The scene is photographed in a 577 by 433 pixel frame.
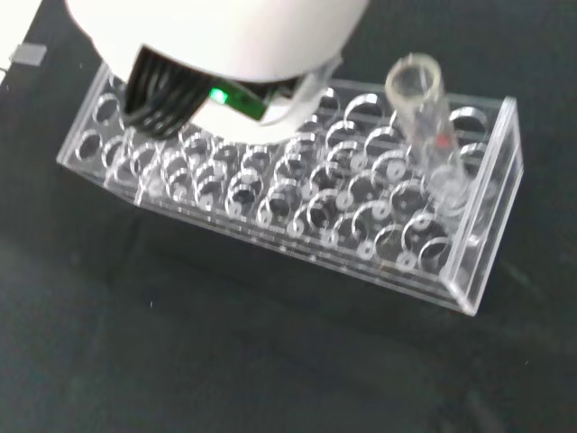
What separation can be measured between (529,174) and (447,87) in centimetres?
7.1

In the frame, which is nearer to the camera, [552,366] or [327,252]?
[552,366]

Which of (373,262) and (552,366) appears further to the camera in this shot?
(373,262)

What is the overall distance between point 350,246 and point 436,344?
70mm

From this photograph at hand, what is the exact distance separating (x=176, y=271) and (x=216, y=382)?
0.253 ft

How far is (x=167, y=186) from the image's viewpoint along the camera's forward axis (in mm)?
353

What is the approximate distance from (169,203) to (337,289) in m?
0.134

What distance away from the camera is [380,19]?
13.94 inches

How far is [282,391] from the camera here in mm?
304

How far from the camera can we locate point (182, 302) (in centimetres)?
34.8

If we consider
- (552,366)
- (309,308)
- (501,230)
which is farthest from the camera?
(309,308)

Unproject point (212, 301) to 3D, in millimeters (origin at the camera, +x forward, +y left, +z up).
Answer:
(339, 49, -52)

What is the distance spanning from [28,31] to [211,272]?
0.323 m

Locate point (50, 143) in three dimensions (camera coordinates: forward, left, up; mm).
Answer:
(445, 193, 59)

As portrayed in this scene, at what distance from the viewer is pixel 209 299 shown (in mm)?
341

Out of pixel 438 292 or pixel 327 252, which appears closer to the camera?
pixel 438 292

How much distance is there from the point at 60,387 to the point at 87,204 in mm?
129

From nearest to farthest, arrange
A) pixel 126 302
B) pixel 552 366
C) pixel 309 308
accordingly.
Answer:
1. pixel 552 366
2. pixel 309 308
3. pixel 126 302

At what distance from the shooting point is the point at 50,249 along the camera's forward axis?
16.04 inches

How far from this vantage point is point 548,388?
25.5 cm

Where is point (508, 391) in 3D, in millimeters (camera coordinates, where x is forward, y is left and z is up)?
(261, -102, -82)

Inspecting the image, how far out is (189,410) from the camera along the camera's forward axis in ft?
1.057

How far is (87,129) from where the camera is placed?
1.085 feet
